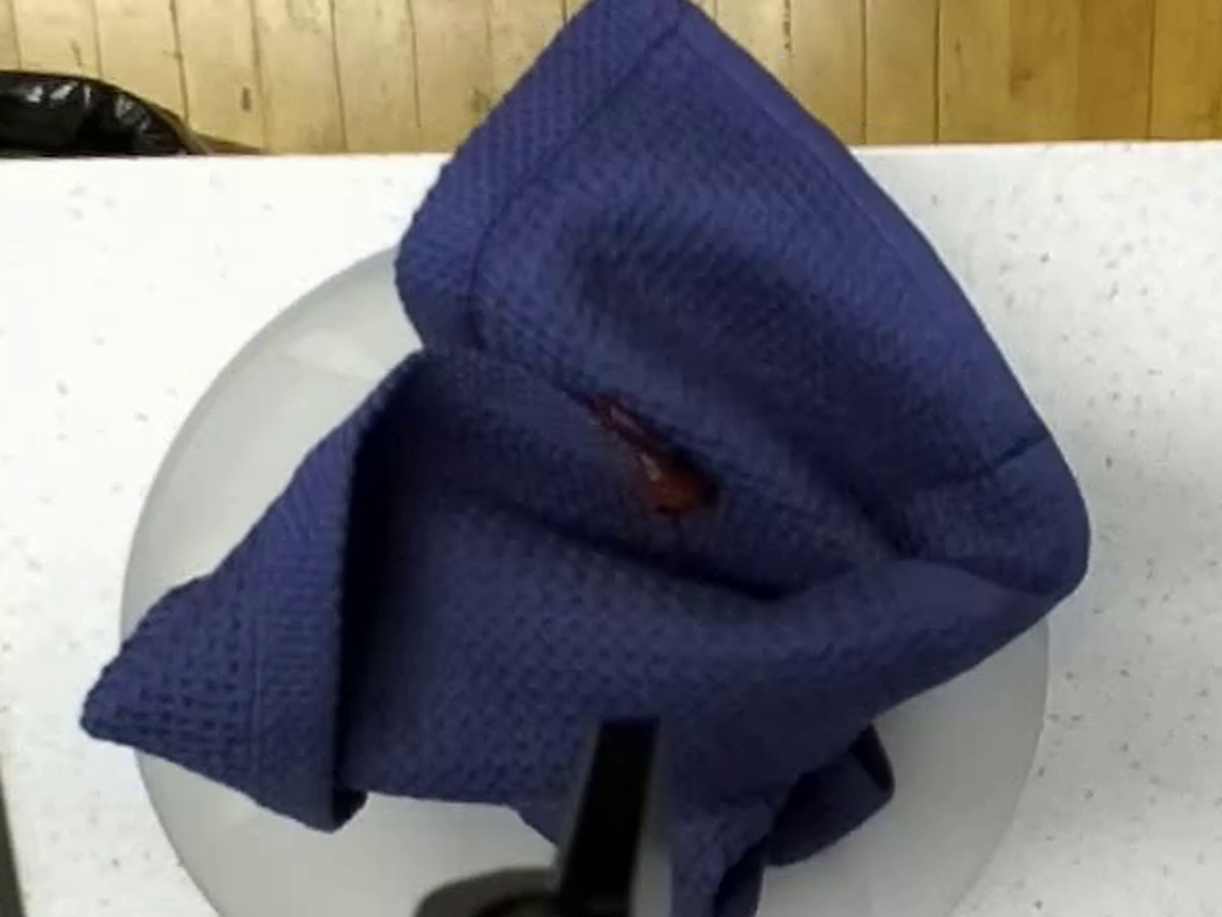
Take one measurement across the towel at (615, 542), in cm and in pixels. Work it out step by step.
Real size ≈ 16.2 cm
Endpoints: (396, 796), (900, 214)
Size in the image = sqrt((900 - 396)^2 + (796 - 214)^2) = 770 px
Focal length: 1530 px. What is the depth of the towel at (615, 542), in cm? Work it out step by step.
Distance from the camera = focal length * real size / size in the image = 1530 * 16.2 / 770 = 32.2 cm
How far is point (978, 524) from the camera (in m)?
0.340
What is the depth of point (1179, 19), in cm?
116.2
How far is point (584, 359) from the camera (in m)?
0.322
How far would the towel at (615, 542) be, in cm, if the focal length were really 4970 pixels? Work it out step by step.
Distance from the camera = focal length * real size / size in the image = 4970 * 16.2 / 770 = 104.6 cm
